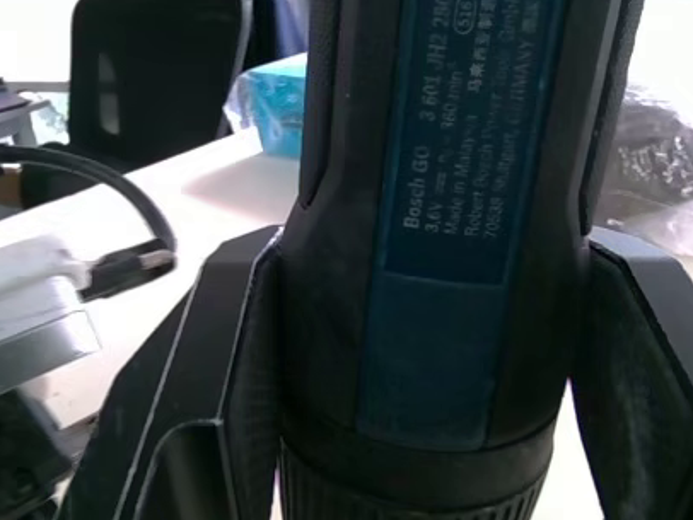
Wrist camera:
Q1. Report the depth value at point <122, 271>.
A1. 145 millimeters from the camera.

Q2. Report the depth value at point <506, 234>.
A2. 68 millimeters from the camera.

Q3. Report the depth value at point <494, 341>.
A3. 73 millimeters from the camera.

Q4. Report the depth value at point <41, 314>.
A4. 117 millimeters from the camera.

Q5. Report the depth value at point <46, 461>.
A5. 153 millimeters from the camera.

Q6. Report the depth value at point <369, 94>.
A6. 65 millimeters from the camera.

Q7. What depth would a depth sensor at the camera report for point <268, 432>?
A7. It's about 78 millimeters away.

Q8. Please estimate how far point <369, 94> lies from point <122, 271>.
A8. Just about 97 millimeters.

